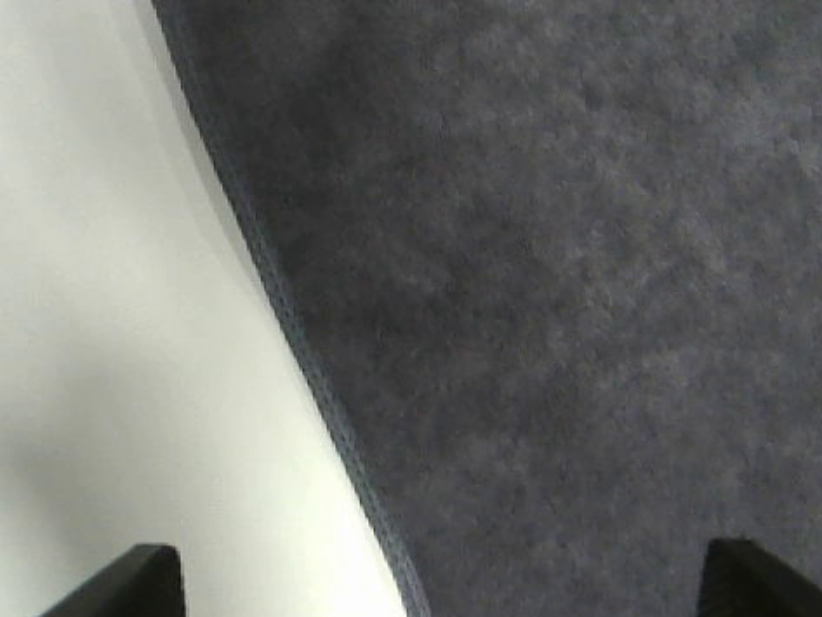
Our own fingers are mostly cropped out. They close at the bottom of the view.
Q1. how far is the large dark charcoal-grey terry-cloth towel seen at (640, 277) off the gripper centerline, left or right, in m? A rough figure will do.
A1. Estimate: 0.06 metres right.

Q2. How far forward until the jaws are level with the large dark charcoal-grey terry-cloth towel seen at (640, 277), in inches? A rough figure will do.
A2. Still 5 inches.

